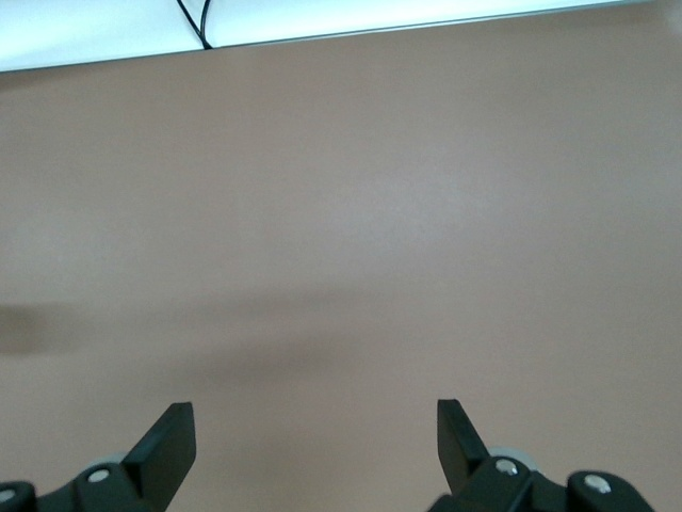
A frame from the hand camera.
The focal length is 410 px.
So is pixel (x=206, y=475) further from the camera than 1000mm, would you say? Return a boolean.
false
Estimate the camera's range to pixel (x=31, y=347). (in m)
0.637m
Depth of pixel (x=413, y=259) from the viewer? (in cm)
62.2cm
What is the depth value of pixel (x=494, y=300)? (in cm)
62.1cm
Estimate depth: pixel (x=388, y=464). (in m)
0.629m
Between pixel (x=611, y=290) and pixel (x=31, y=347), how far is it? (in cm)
89.5cm
